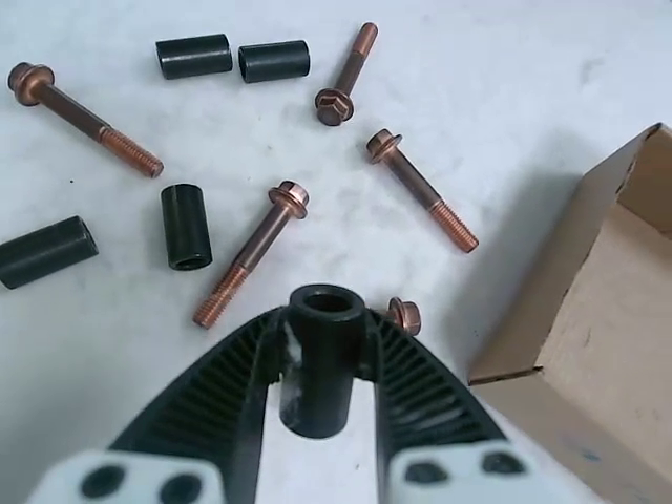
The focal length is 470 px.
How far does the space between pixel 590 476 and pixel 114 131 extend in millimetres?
250

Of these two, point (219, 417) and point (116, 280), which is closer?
point (219, 417)

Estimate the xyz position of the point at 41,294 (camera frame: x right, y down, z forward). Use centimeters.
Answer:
(-12.2, 1.7, 19.1)

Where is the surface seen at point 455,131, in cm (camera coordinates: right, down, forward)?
(5.9, -6.6, 25.9)

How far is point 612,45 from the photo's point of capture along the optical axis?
12.08 inches

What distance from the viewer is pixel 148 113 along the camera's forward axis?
0.229 metres

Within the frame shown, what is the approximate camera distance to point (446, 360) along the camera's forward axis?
21.2cm

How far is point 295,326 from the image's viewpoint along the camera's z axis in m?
0.117

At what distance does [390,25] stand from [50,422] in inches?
10.21

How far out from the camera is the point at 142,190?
0.214m

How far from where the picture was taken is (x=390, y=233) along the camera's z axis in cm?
22.9

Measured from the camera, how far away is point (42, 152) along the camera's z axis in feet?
0.699

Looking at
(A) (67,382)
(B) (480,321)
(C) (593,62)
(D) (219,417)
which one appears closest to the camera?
(D) (219,417)

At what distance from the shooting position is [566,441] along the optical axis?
18.4 cm

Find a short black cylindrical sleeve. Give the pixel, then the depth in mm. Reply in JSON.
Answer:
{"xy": [322, 379], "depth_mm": 119}

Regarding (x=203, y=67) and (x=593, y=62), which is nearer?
(x=203, y=67)

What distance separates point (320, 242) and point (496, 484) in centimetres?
15.8

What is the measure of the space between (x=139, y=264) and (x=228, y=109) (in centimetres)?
8.9
